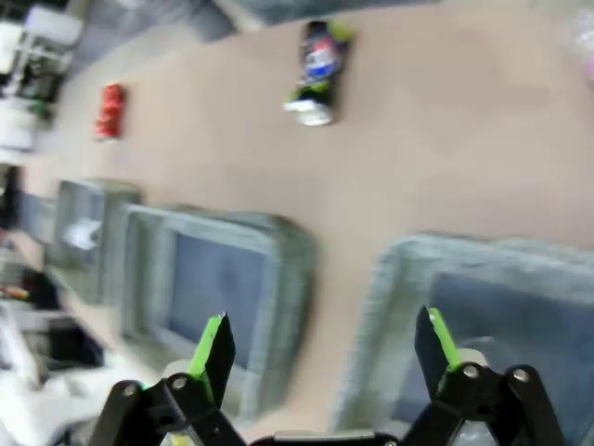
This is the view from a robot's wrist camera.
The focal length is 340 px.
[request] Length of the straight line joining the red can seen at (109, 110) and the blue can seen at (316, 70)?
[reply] 50.5 centimetres.
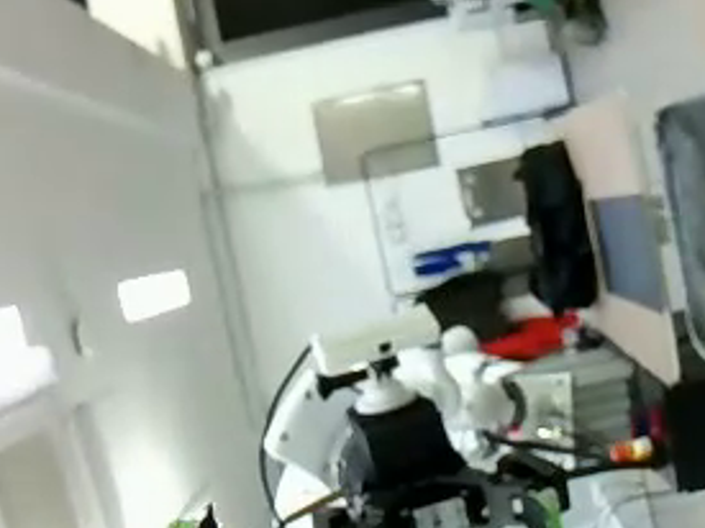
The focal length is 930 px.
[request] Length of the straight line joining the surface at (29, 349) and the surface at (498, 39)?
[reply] 335.3 centimetres.
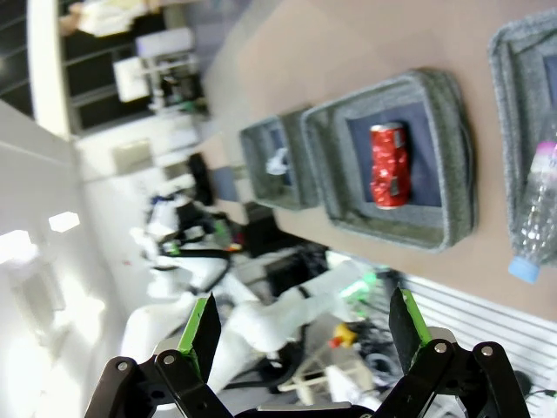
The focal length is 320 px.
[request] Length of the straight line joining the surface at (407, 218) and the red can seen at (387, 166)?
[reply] 10.4 centimetres.
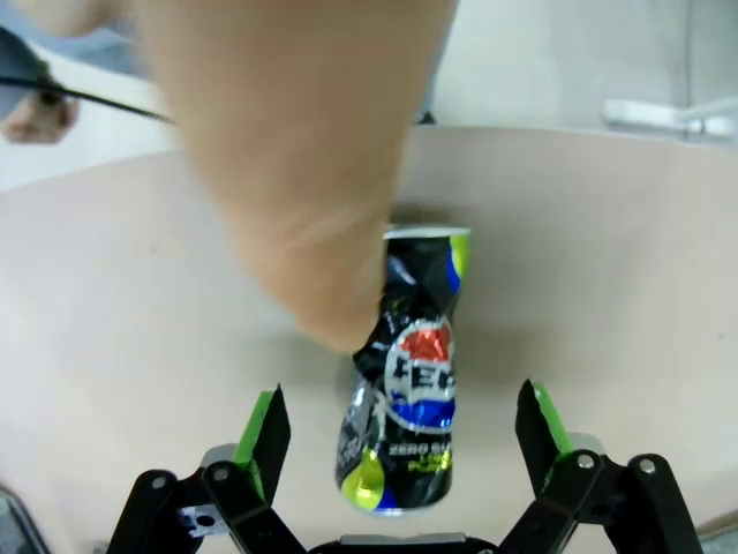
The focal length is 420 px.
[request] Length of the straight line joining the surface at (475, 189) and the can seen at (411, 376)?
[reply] 8.1 centimetres.
